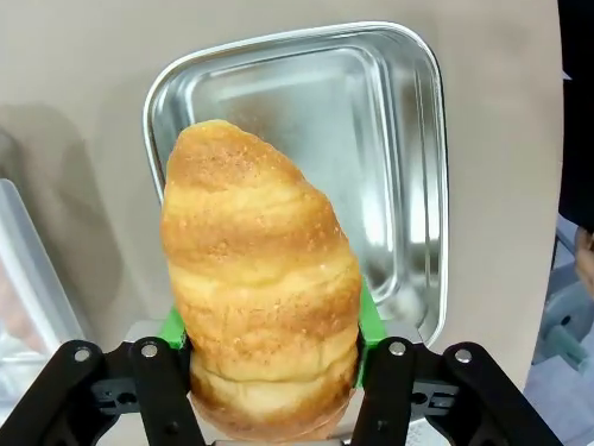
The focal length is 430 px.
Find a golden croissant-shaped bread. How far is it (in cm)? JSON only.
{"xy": [256, 268], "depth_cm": 9.8}
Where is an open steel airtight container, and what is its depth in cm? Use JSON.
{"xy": [392, 137], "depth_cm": 22.5}
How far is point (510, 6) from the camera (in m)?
0.221
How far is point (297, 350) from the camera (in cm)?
9.6
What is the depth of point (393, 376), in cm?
8.8
